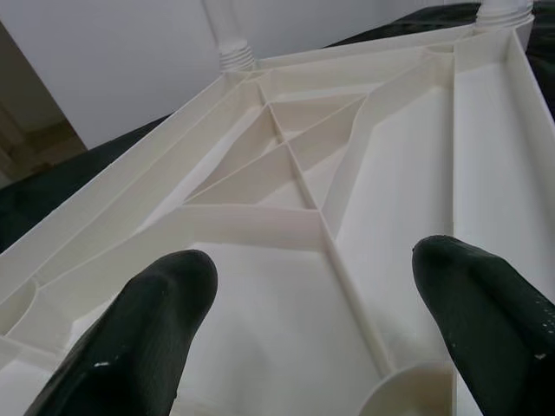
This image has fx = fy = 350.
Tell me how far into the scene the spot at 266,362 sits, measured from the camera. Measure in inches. 5.5
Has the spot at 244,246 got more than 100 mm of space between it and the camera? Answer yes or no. yes
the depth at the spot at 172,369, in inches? 3.0
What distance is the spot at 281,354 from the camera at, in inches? 5.6
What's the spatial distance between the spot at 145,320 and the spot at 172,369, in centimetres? 1.8
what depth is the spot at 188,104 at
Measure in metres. 0.382
